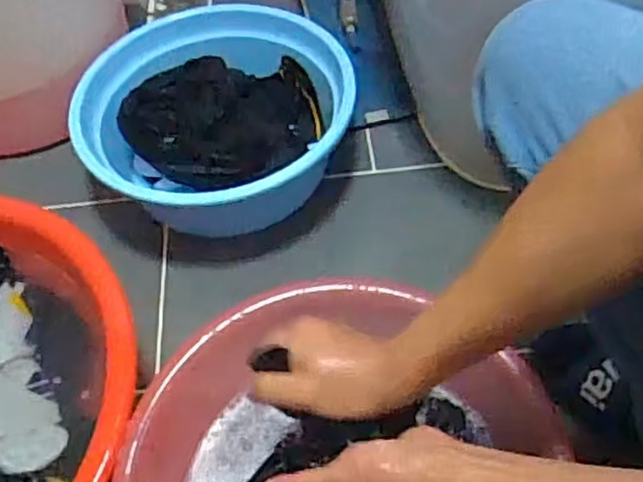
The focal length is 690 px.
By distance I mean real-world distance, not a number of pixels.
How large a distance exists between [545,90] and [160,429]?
515 mm

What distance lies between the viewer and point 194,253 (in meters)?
0.93

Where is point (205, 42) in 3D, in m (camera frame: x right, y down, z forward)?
(-0.176, -0.302, 1.051)

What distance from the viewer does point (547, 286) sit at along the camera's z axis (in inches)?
16.94

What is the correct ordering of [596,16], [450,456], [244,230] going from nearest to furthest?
[450,456] < [596,16] < [244,230]

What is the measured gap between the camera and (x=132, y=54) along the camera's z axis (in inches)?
40.41

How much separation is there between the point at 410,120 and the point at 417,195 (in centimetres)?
14.5

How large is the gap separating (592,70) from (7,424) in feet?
2.09

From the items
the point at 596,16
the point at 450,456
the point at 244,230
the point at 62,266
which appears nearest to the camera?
the point at 450,456

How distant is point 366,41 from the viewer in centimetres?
113.7

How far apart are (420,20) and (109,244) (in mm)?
531

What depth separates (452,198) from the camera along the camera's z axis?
0.98 metres

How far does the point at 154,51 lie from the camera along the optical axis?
103.3 cm

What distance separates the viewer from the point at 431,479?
44.7 centimetres

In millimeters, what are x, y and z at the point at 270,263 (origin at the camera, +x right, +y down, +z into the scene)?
(-70, 30, 937)

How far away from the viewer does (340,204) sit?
3.212ft

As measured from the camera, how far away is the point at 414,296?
69.9cm

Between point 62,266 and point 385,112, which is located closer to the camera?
point 62,266

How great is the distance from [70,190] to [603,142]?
0.94 m

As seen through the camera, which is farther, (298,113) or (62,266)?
(298,113)

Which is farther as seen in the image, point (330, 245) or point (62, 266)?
point (330, 245)

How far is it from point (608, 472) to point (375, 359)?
165mm

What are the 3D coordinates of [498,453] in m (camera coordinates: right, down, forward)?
(0.117, 0.141, 0.457)
